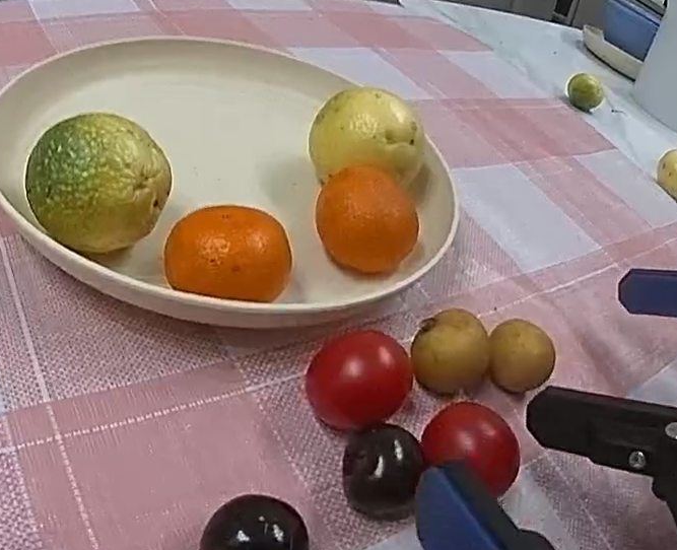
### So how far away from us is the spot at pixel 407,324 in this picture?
Roughly 228 millimeters

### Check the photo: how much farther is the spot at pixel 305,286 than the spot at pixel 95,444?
Roughly 66 millimeters

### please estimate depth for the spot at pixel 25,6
Roughly 359 millimeters

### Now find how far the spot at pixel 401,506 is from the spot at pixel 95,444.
Roughly 85 millimeters

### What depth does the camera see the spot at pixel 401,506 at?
Roughly 161 millimeters

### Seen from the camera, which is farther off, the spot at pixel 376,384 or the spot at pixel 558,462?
The spot at pixel 558,462

